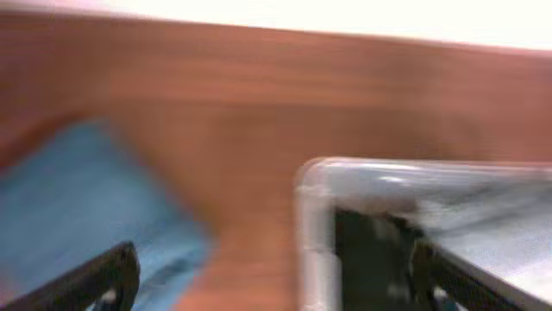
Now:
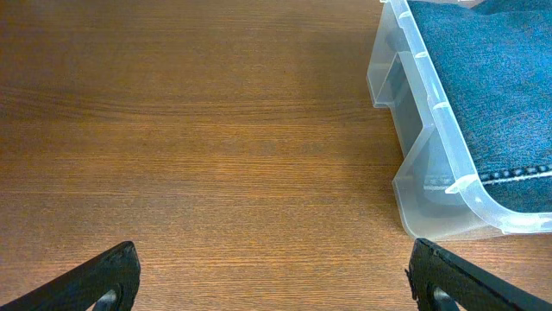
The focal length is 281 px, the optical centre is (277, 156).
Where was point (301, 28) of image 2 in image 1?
[244, 160]
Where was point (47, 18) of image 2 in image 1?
out of view
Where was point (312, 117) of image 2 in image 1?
[250, 285]
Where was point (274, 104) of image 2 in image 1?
[213, 270]
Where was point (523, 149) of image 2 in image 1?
out of view
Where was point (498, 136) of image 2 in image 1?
out of view
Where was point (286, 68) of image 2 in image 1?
[227, 221]
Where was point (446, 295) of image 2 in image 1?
on the gripper
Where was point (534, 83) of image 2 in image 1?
out of view
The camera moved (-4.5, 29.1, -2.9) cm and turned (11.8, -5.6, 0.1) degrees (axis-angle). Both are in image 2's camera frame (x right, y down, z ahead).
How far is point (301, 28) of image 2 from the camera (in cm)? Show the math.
Same point in image 1: (244, 160)
Lens distortion: small
Corrected for the turn = (244, 160) rotated by (-11.8, 5.6, -0.1) degrees = (271, 219)
Parallax in y = 219 - 28 = 191 px
Pixels from centre = 219 - 156 = 63 px
Depth = (focal length × move down - pixels from centre × move ahead) / parallax = (281 × 29.1 - 63 × (-2.9)) / 191 = (8177.1 - (-182.7)) / 191 = 8359.8 / 191 = 43.8 cm
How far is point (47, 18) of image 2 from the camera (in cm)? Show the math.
Same point in image 1: out of view, so can't triangulate
Depth by eye ≈ 44.8 cm
